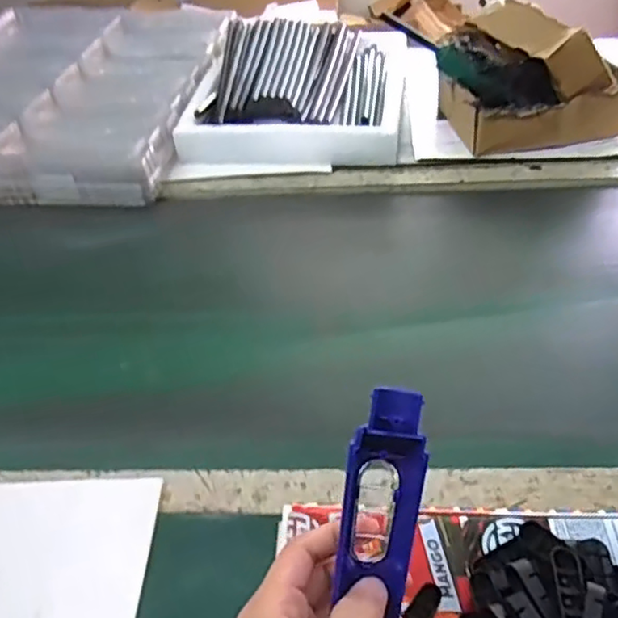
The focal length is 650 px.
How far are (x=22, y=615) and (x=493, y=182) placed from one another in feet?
2.141

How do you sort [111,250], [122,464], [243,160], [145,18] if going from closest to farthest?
1. [122,464]
2. [111,250]
3. [243,160]
4. [145,18]

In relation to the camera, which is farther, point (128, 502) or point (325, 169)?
point (325, 169)

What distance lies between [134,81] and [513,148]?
0.573 m

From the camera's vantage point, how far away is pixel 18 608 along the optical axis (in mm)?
416

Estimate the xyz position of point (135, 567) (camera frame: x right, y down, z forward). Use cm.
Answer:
(-11.6, 17.2, 43.1)

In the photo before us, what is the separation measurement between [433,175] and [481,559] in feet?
1.674

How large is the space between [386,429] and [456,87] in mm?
636

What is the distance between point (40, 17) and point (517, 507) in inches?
47.98

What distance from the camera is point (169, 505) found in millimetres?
469

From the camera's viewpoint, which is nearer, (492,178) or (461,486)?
(461,486)

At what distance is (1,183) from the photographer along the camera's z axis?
0.798 meters

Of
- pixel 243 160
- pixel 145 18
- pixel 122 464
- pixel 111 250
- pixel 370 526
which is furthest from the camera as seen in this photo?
pixel 145 18

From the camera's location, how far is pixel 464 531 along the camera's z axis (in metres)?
0.427

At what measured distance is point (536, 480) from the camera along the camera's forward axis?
0.463 meters

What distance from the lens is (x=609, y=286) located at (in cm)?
70.0

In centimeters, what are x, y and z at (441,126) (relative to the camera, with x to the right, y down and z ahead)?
(18.9, -26.1, 92.3)

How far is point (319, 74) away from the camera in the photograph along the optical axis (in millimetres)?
945

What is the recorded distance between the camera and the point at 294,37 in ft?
3.356

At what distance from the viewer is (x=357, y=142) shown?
2.680 ft

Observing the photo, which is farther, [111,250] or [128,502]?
[111,250]

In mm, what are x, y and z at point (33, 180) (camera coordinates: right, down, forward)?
(-326, -152, 773)

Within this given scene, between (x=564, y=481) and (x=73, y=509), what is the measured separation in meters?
0.353
